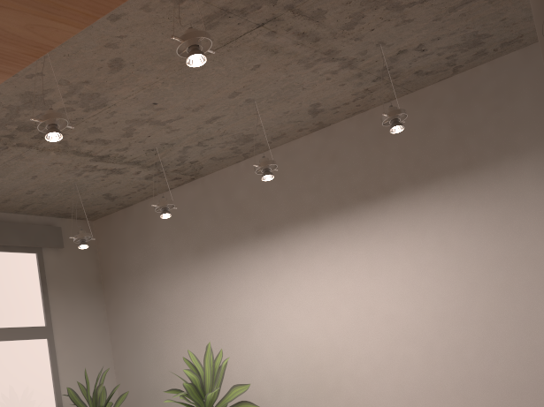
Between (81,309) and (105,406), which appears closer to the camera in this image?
(105,406)

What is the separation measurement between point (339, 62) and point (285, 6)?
2.60 feet

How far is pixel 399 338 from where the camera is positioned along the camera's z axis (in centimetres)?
490

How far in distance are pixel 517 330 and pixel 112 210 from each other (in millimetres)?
3408

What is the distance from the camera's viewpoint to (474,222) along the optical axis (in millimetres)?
4702

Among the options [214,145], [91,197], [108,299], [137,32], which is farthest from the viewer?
[108,299]

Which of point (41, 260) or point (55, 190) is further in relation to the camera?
point (41, 260)

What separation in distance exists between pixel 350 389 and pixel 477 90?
199 centimetres

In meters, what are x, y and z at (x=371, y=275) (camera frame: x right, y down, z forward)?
(0.63, 0.46, 5.06)

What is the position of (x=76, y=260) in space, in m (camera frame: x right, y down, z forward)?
(-1.62, 0.46, 6.39)

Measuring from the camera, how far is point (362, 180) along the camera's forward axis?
5165mm

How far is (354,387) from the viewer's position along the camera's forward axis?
5044mm

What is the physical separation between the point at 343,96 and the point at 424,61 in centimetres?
53

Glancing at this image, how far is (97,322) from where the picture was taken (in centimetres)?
637

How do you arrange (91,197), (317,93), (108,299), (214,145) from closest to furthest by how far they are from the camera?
(317,93) < (214,145) < (91,197) < (108,299)

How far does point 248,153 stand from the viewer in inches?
221

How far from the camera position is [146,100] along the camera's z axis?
4.34m

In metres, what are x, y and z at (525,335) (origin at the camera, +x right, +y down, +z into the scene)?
(1.42, 0.75, 4.45)

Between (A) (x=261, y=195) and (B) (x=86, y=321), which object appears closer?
(A) (x=261, y=195)

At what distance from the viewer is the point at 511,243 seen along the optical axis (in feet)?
15.0

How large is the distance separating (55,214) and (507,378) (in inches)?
145

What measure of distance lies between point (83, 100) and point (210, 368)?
6.09 ft

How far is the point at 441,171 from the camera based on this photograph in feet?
15.9
